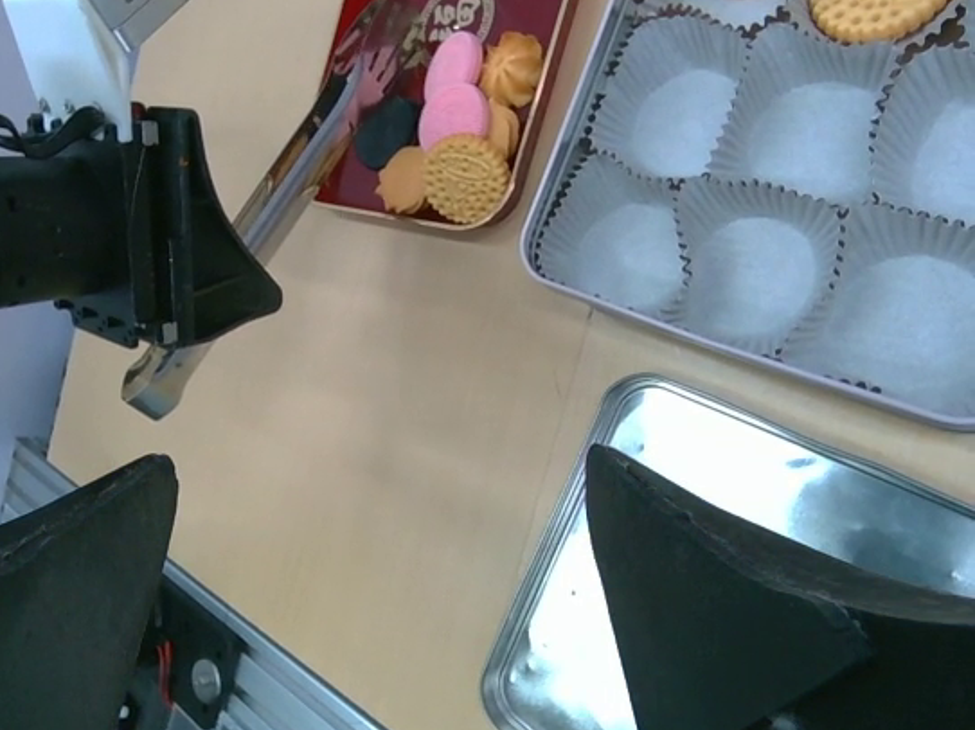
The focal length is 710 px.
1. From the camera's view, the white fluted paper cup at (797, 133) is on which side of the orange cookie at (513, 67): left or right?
right
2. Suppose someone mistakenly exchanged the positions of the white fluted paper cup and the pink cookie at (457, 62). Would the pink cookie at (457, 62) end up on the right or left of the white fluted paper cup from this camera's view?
right
